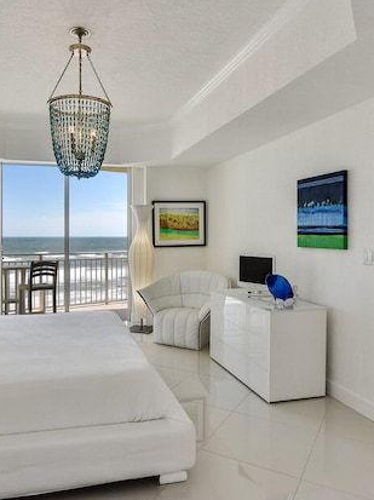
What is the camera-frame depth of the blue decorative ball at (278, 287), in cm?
322.3
